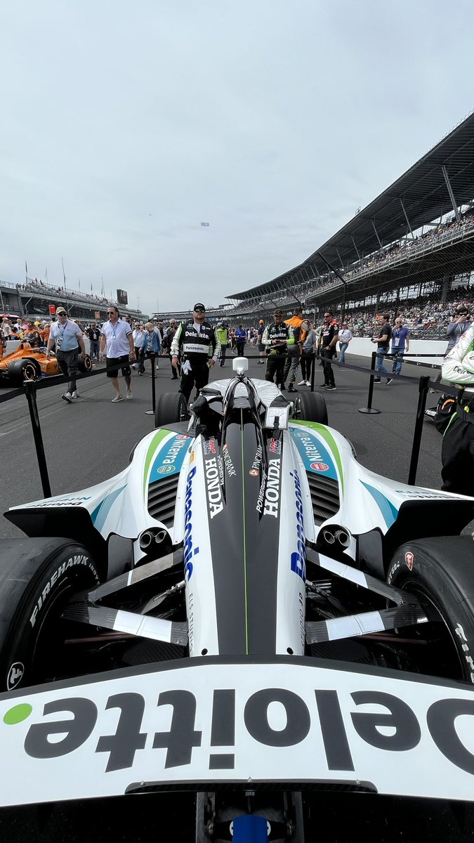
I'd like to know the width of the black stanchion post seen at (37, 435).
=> 0.06 metres.
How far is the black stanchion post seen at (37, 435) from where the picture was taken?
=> 4.22 metres.
